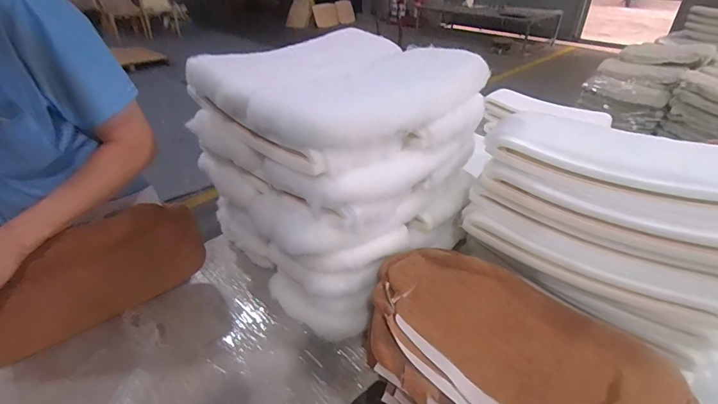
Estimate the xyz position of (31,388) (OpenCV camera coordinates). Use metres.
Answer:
(-0.577, 0.329, 0.693)

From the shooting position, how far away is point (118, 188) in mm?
754

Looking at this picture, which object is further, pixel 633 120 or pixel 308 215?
pixel 633 120

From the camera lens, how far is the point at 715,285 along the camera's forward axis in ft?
2.03

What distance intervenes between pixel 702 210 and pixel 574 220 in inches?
7.33

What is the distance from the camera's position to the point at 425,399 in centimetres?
55.9

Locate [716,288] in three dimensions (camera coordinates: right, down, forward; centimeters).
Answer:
(56.2, 13.7, 61.8)

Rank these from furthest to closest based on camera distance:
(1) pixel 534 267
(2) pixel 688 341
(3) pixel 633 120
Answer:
(3) pixel 633 120, (1) pixel 534 267, (2) pixel 688 341

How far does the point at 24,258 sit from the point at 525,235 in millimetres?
917

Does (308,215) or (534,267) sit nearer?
(308,215)

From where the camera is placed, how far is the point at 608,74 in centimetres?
232.0

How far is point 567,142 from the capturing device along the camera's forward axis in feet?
2.41

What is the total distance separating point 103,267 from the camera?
77.2 centimetres

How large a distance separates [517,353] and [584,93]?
7.458 feet

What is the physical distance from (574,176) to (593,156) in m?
0.05

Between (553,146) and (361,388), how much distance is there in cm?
57.2

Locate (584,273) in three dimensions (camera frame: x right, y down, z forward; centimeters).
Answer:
(43.2, 13.7, 75.3)

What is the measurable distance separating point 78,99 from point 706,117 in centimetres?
258.2

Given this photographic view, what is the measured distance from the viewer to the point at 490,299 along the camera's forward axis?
0.71 m

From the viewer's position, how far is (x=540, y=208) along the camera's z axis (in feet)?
2.55

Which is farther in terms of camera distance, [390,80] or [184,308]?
[184,308]

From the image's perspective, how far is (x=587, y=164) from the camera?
0.72 meters

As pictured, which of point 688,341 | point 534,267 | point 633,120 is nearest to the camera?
point 688,341
